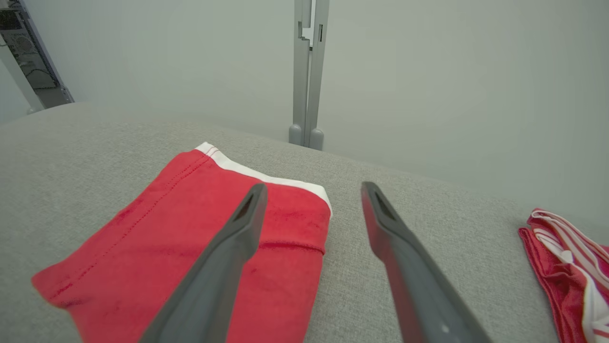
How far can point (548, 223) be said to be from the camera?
0.787ft

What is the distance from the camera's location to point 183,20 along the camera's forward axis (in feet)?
2.022

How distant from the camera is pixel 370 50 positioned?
52.4cm

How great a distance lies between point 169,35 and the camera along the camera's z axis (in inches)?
25.74

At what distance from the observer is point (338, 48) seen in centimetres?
54.4

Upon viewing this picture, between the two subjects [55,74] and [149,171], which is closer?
[149,171]

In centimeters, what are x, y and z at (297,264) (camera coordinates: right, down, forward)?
(-0.4, 6.6, 16.4)

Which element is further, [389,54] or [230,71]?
[230,71]

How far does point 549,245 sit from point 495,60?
0.408 meters

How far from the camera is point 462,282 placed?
0.200 m

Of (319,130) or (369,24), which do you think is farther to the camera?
(319,130)

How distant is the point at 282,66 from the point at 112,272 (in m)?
0.582

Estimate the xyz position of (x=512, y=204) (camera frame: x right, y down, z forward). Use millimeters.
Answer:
(273, 45, 298)

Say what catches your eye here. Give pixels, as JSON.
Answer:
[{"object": "striped garment", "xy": [571, 267]}]

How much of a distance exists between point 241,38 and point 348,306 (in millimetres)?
642

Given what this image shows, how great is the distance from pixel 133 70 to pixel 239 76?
398 mm

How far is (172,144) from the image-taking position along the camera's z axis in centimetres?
34.1

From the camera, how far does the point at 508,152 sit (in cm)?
55.1
